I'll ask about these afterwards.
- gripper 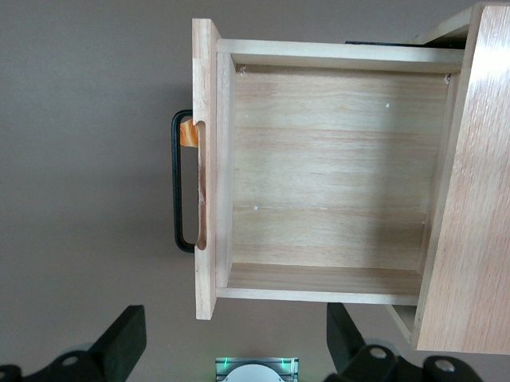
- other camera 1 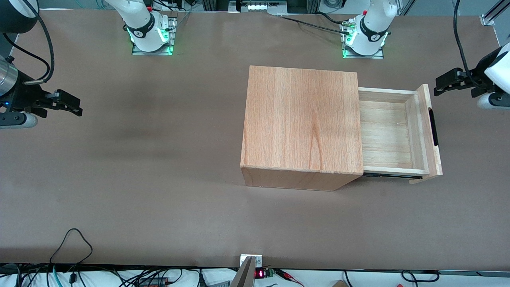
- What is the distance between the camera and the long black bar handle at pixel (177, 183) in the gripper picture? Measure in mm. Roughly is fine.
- 355 mm
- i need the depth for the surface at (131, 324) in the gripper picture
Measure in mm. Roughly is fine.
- 132 mm
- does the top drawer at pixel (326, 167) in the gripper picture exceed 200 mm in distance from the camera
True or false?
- True
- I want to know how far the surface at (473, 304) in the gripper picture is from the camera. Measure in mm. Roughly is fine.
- 312 mm
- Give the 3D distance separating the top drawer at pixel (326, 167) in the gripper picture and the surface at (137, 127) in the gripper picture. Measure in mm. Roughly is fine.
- 393 mm
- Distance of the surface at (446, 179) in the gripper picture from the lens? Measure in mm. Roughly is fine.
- 284 mm
